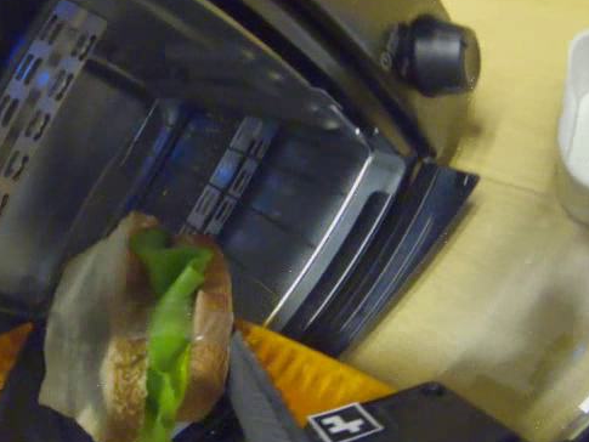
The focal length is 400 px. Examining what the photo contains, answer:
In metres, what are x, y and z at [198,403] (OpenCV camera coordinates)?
(-0.024, 0.069, 0.115)

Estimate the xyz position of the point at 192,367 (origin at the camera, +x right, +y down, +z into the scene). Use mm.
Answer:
(-27, 52, 112)

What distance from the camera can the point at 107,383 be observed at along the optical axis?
0.102m

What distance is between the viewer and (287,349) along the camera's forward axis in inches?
5.13

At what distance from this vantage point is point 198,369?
0.370ft

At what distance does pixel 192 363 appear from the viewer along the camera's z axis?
11.3cm

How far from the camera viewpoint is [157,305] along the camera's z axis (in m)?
0.113

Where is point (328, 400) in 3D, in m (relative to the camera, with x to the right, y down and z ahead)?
(0.016, 0.057, 0.102)

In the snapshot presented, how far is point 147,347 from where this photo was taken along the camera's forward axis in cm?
10.9

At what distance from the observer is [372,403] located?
95mm

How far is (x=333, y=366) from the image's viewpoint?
0.120 m

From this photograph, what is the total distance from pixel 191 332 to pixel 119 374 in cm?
2.7

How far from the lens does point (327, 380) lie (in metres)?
0.112
